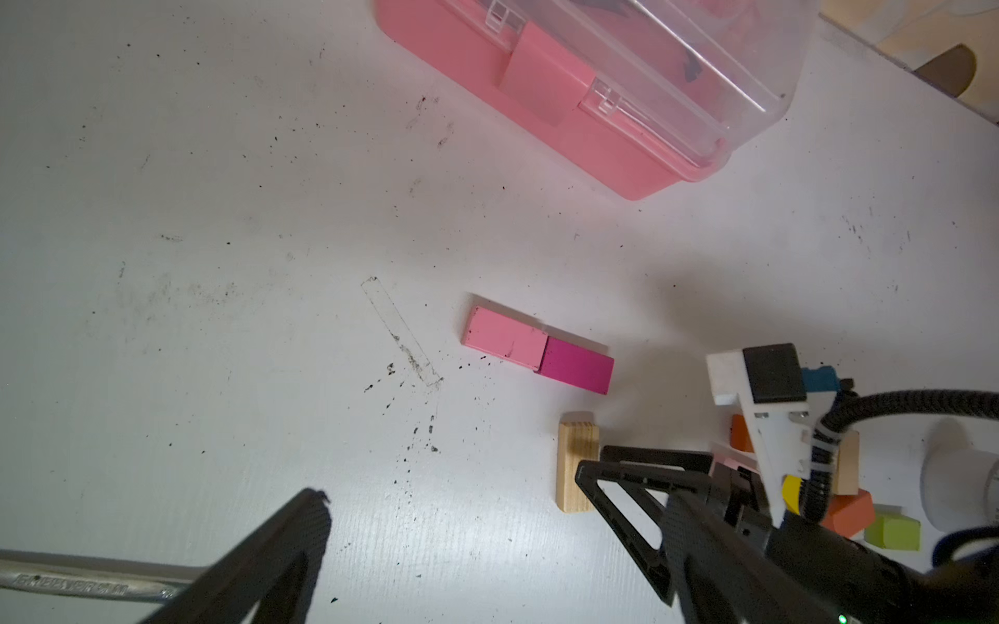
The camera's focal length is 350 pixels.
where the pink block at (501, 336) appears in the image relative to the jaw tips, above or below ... above
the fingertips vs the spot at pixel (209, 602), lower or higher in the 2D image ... higher
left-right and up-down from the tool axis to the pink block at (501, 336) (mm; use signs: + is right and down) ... [2, 42]
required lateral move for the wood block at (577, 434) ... right
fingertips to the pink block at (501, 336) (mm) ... 161
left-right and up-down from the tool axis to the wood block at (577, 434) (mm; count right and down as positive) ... [61, 112]
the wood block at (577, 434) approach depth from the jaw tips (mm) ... 137
